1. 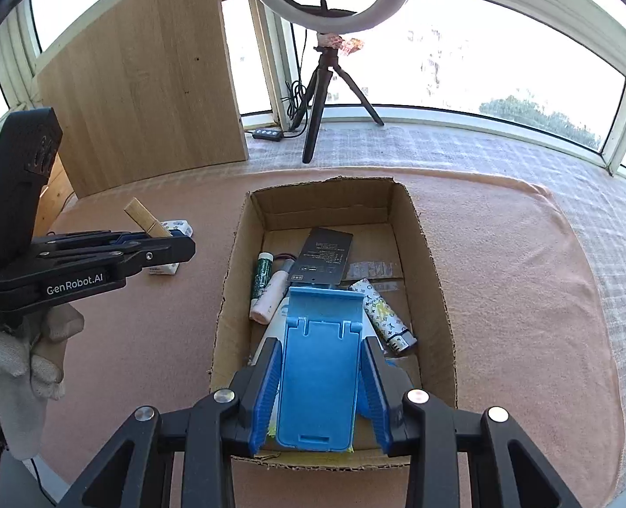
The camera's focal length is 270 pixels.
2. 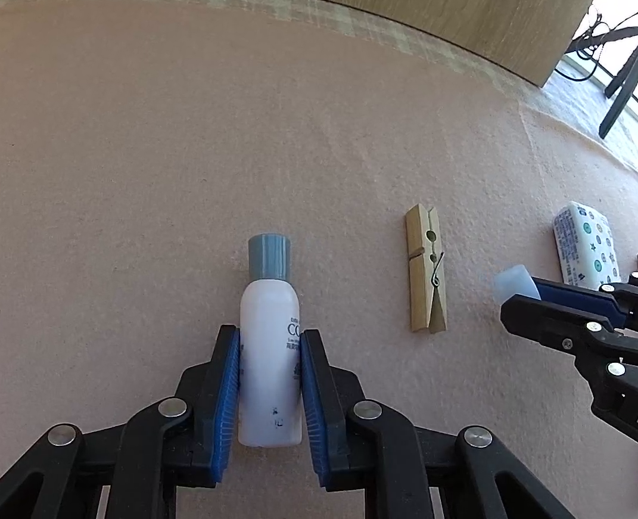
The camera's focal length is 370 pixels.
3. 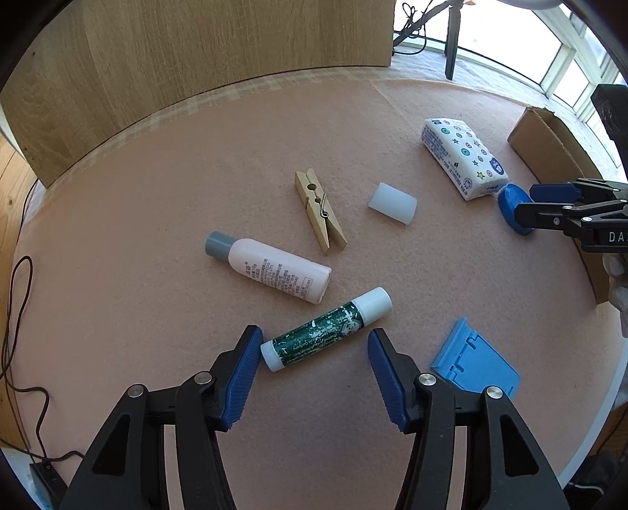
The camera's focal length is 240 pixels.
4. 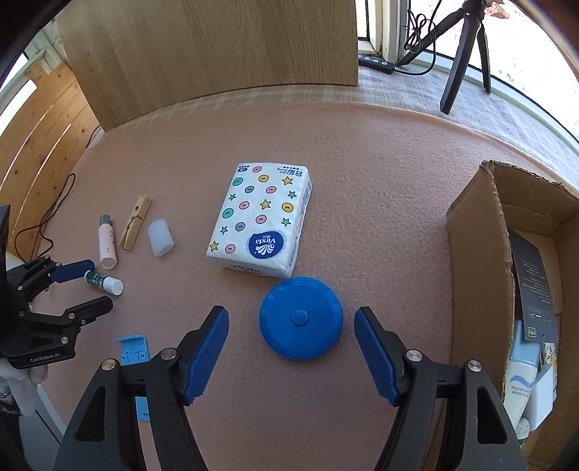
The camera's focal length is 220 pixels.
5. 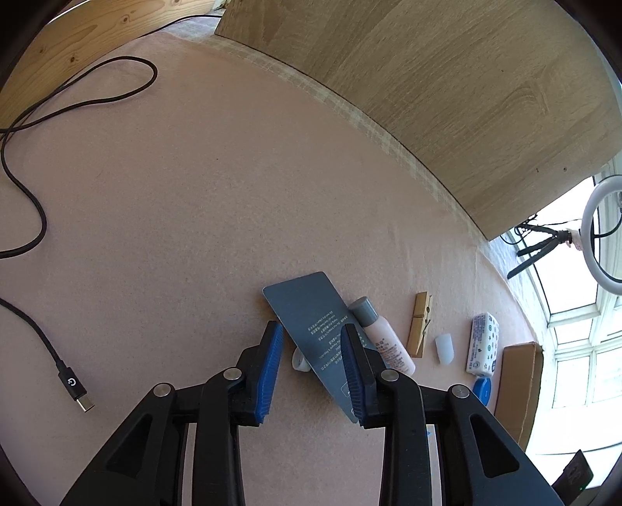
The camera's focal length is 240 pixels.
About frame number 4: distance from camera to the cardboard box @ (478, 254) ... 4 inches
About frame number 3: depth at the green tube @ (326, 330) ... 4 inches
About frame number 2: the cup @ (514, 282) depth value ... 6 inches
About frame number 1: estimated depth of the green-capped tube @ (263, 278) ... 11 inches
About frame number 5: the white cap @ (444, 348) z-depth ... 8 inches
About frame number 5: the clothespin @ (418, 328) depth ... 7 inches
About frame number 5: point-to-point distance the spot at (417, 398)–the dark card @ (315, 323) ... 3 inches
